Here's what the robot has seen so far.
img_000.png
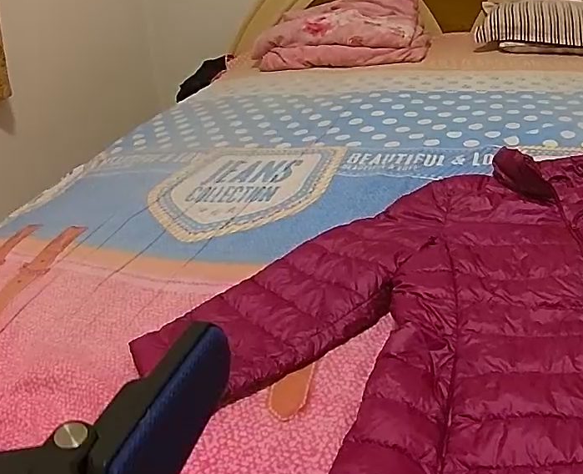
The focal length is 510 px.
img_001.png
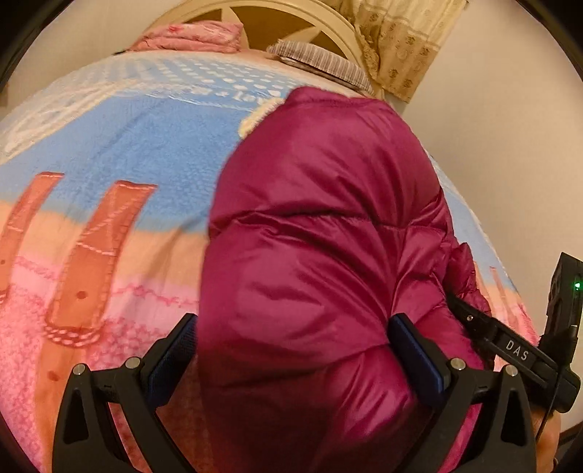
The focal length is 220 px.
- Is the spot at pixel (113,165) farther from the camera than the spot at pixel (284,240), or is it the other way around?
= spot at pixel (113,165)
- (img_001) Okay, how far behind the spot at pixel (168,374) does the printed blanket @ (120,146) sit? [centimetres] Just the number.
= 11.4
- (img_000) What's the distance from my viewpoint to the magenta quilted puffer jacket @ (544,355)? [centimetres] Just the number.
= 40.2
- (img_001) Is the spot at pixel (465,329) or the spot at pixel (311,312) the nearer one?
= spot at pixel (311,312)
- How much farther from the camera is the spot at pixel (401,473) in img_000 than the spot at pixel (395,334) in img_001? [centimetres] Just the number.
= 24.3
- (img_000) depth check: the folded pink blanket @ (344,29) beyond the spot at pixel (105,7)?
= Nope.
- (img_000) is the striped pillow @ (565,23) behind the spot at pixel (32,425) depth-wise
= Yep.
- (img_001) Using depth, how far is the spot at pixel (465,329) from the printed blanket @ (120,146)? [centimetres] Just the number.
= 35.9
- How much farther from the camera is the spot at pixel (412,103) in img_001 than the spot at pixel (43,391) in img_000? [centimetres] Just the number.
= 77.7
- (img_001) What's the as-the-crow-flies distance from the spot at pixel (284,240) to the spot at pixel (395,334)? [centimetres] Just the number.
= 6.8
